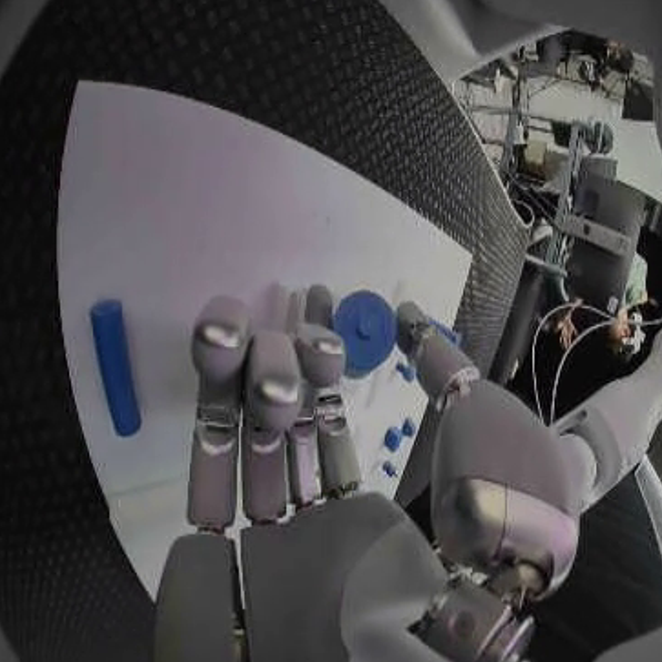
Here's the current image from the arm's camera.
Point <301, 161> lies at roughly 127 mm from the camera.
The depth of point <270, 283> exceeds that of point <219, 196> by 32 mm.
Along the camera's viewing axis, point <424, 128> is 176 mm out.
The estimated depth of point <214, 126> from the camera is 95 mm.
From the viewpoint of this photo, point <150, 413> is 115 mm away.
